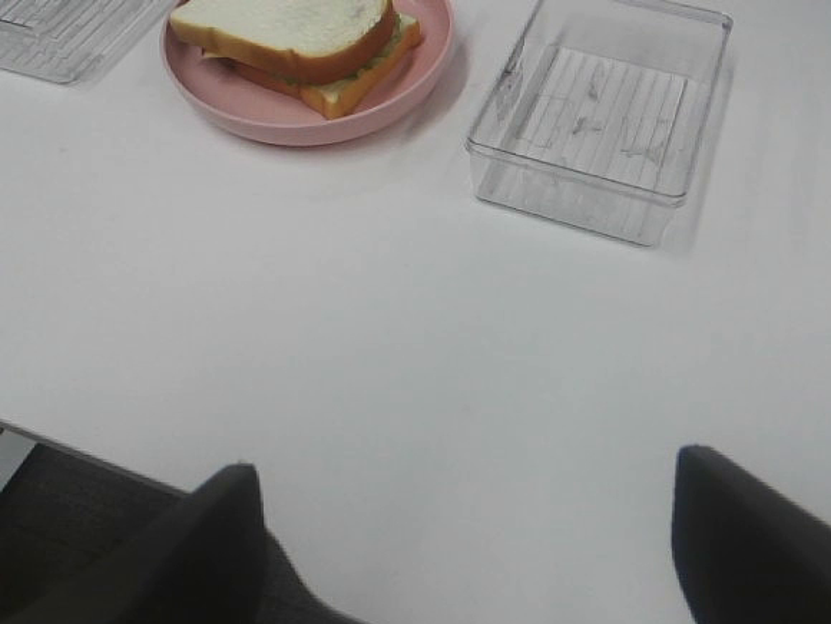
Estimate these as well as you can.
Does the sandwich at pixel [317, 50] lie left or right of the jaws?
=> Left.
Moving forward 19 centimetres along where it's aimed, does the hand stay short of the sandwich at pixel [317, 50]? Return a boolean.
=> true
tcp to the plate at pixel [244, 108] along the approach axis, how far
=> 0.416 metres more.
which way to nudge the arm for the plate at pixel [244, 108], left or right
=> Easy: left.
